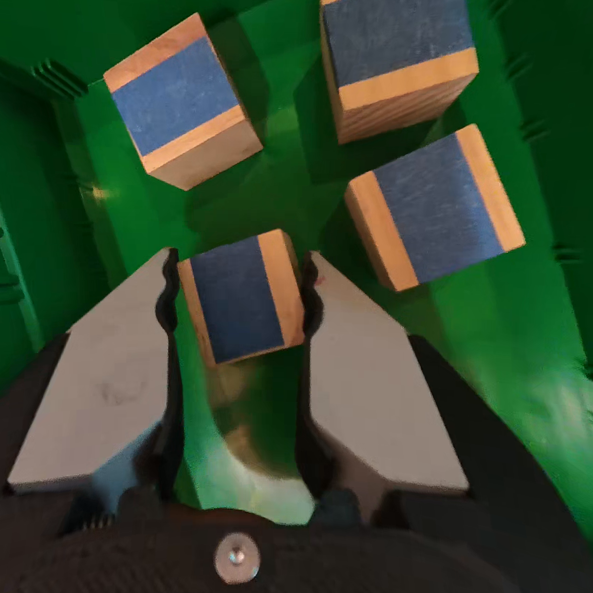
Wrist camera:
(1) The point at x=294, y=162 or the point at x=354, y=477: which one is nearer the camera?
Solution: the point at x=354, y=477
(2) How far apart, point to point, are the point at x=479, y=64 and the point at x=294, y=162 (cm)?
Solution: 7.5cm
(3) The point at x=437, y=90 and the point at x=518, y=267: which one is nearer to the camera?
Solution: the point at x=437, y=90
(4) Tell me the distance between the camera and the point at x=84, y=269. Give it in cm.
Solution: 16.0cm
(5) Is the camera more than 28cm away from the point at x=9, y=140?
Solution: nope
